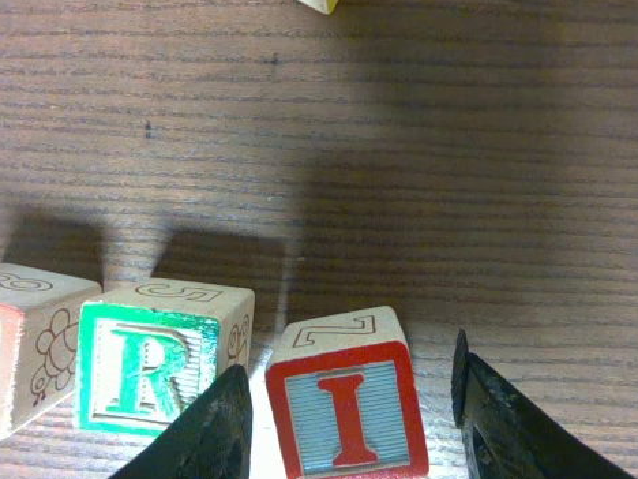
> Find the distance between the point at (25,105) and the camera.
roughly 4.8 inches
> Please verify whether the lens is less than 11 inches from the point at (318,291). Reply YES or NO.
YES
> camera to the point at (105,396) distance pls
roughly 3.7 inches
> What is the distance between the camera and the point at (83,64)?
roughly 4.7 inches
